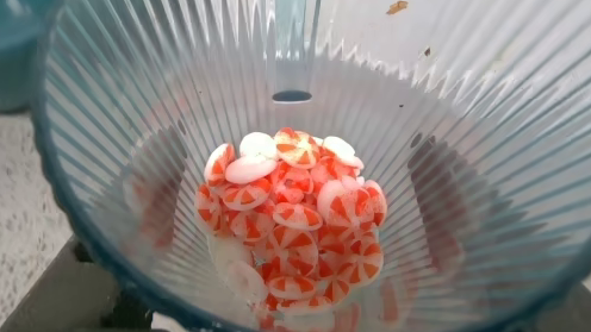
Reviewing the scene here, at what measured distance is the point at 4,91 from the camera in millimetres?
209

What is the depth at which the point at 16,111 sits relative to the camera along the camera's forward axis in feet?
0.791

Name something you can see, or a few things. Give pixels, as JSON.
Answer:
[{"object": "solid", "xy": [290, 226]}, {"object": "cup", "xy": [504, 101]}]

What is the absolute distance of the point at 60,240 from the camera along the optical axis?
20.6cm

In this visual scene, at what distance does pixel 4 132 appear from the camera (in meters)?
0.231

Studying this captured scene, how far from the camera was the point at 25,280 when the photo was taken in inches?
7.53

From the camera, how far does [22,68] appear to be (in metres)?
0.198

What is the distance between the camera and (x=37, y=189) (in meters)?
0.218
